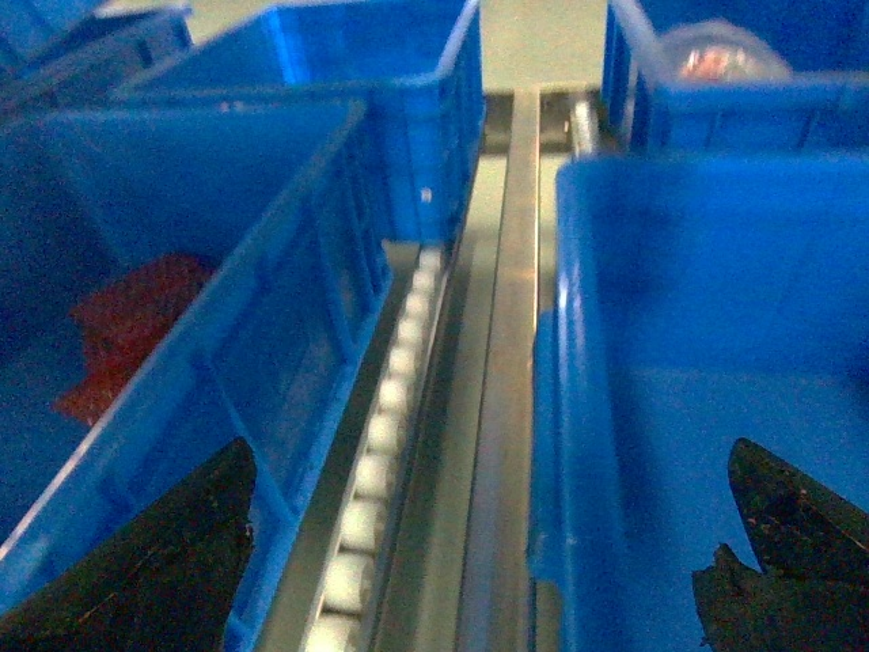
<question>fingertips to the roller track located at (387, 409), forward component along the gripper's axis only? Spell it out.</question>
<answer>Twenty-six centimetres.</answer>
<question>Is the roller track located at (387, 409) on the left or right of the gripper as seen in the photo?</question>
<answer>Left.</answer>
